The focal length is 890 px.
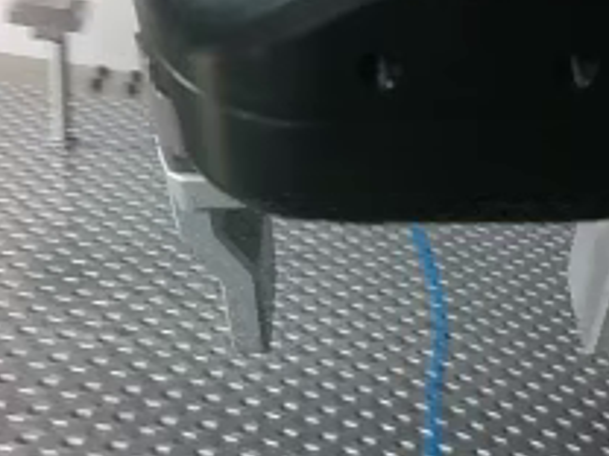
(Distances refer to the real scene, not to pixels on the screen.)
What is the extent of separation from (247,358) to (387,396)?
0.080 meters

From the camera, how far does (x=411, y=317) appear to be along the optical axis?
1.782 feet

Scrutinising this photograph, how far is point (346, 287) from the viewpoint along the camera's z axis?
1.844 ft

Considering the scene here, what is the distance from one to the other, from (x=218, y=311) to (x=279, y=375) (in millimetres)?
64

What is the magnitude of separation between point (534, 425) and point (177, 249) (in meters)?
0.249

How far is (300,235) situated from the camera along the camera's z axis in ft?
1.995

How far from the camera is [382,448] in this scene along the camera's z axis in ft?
1.436

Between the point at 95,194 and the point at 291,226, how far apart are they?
0.135m

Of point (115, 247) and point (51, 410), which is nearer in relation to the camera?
point (51, 410)

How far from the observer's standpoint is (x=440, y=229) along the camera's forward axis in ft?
2.118

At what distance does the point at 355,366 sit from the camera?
1.621 ft

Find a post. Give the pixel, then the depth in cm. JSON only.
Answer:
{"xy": [65, 95], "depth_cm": 67.5}

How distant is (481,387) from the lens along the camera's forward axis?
19.31 inches

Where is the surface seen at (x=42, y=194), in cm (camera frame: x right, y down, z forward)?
(-17.4, -2.2, 60.9)

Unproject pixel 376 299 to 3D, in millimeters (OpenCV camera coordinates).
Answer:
(45, 45, 555)

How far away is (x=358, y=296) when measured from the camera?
0.555 meters

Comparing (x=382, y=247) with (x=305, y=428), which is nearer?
(x=305, y=428)

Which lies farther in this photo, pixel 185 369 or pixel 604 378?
pixel 604 378
